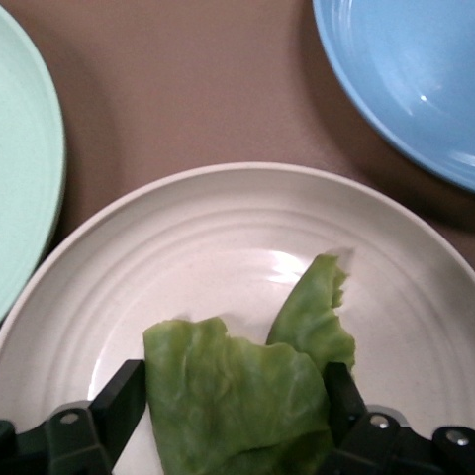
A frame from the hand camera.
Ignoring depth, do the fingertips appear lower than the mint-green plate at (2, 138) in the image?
yes
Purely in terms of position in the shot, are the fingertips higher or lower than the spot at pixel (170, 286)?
lower
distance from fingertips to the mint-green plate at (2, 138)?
approximately 154 millimetres
